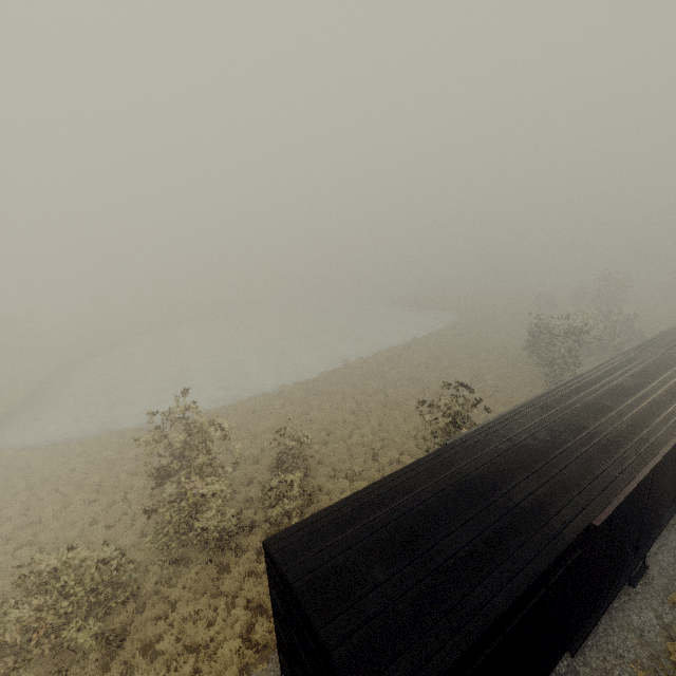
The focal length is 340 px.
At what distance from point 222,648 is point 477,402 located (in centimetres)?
1188

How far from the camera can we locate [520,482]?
7496mm

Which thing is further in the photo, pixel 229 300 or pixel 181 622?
pixel 229 300

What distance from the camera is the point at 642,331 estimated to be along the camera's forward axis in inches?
1233

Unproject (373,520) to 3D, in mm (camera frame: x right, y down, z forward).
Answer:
(708, 3647, 6766)

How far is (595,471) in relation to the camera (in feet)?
25.9

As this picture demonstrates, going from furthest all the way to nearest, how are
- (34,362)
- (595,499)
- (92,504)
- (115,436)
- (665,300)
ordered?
1. (665,300)
2. (34,362)
3. (115,436)
4. (92,504)
5. (595,499)

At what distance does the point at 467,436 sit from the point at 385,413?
12639mm

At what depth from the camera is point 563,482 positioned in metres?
7.57

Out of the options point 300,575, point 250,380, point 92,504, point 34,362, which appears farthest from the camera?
point 34,362

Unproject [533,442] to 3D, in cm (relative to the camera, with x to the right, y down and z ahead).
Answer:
(518, 275, 893)

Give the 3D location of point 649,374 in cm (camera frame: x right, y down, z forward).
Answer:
(1163, 136, 1264)

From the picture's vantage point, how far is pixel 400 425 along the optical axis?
19906 millimetres

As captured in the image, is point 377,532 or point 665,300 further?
point 665,300

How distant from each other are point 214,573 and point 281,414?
1110cm

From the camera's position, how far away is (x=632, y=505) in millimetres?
8297

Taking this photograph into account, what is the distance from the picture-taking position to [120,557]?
998cm

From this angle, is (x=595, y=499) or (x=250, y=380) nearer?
(x=595, y=499)
